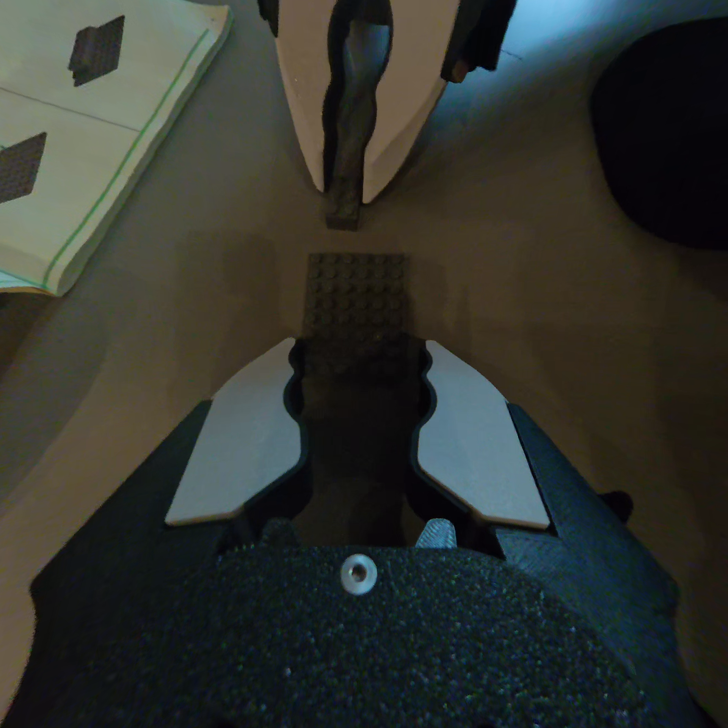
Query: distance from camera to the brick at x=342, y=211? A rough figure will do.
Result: 16 cm
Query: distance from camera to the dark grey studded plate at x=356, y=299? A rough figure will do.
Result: 15 cm
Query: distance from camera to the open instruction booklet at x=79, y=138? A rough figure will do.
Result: 17 cm
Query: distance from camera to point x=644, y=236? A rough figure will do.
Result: 16 cm
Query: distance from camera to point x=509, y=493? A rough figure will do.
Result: 7 cm
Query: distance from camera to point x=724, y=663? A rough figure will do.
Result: 12 cm
